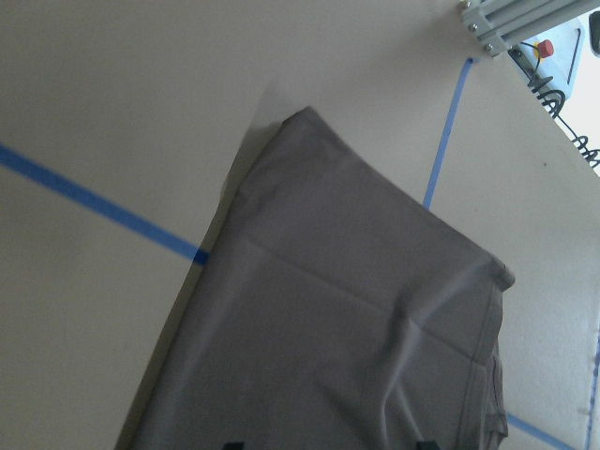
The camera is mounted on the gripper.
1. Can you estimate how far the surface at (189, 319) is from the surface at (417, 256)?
8.8 inches
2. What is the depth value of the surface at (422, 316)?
15.7 inches
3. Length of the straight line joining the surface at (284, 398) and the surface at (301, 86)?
9.3 inches
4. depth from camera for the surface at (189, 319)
10.7 inches
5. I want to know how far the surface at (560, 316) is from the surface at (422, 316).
10.5 inches
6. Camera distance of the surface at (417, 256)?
15.9 inches
